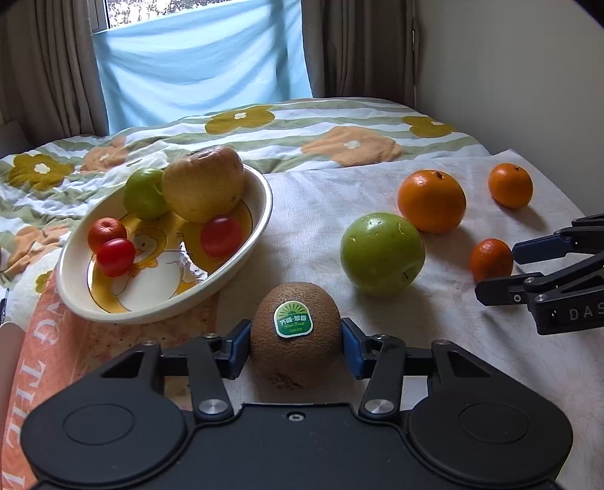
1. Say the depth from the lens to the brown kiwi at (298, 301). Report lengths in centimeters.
13.7 cm
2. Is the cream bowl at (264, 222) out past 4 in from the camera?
yes
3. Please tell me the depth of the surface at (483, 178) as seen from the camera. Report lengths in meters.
0.285 m
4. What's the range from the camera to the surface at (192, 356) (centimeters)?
8.8 cm
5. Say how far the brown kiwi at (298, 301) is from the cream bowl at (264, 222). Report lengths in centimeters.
7.1 cm
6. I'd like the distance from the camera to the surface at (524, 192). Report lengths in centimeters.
22.3 cm
